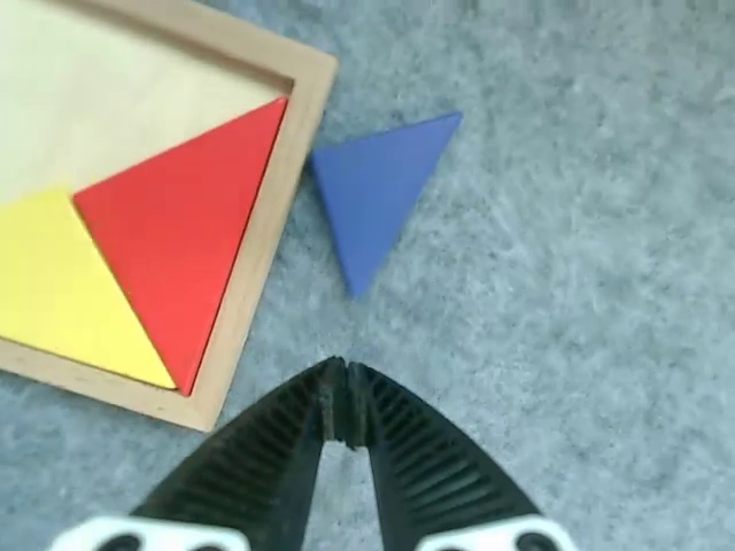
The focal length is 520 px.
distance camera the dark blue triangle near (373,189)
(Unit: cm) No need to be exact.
It's roughly 16 cm from the lens.
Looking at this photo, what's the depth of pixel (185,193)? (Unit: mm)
Roughly 150 mm.
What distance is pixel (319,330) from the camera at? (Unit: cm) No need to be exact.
Looks like 17 cm.
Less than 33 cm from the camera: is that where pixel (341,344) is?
yes
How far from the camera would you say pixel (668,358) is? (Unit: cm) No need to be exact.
Estimated at 18 cm.
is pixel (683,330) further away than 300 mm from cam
no
